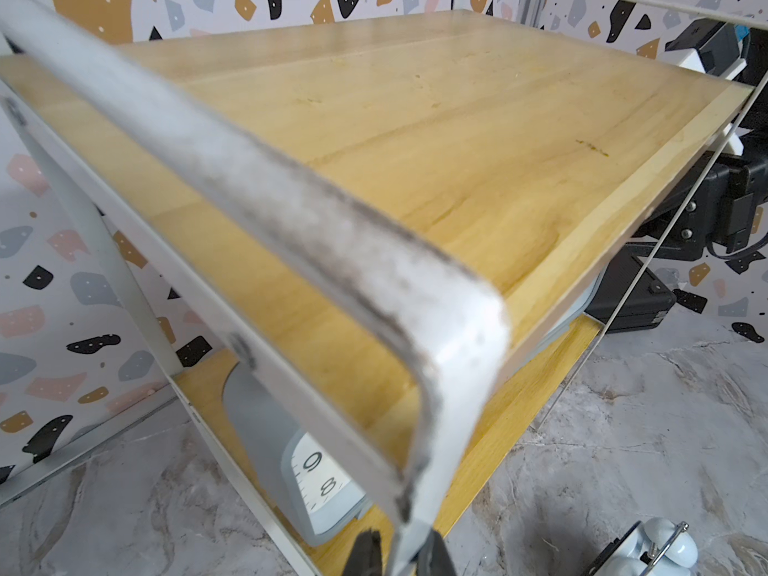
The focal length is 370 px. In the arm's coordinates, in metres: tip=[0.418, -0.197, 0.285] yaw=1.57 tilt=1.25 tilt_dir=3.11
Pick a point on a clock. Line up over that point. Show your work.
Clock: pixel (316, 495)
Spot straight below the gripper: (401, 550)
Gap right in the picture: about -0.032 m
Gap up in the picture: about 0.037 m
Picture right, in the arm's axes = (cos(yaw), sin(yaw)) = (cos(1.57), sin(1.57)) = (0.001, 1.000)
Picture up, in the arm's axes = (-sin(yaw), cos(yaw)) = (-1.000, 0.001)
Move = gap right * picture right + gap up * picture up = -0.032 * (0.001, 1.000) + 0.037 * (-1.000, 0.001) = (-0.037, -0.032) m
Goal = tip + move = (0.418, -0.197) + (-0.037, -0.032) = (0.381, -0.229) m
Distance to move = sqrt((-0.037)^2 + (-0.032)^2) = 0.049 m
Lined up before moving (within 0.02 m)? 0.049 >= 0.02, so no
